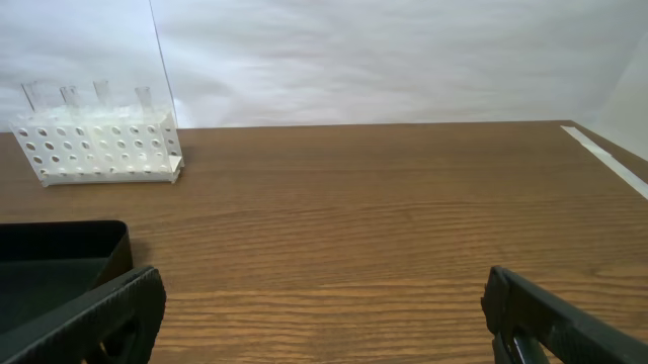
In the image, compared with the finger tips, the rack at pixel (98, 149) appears higher.
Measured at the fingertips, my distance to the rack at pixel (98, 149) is 441 mm.
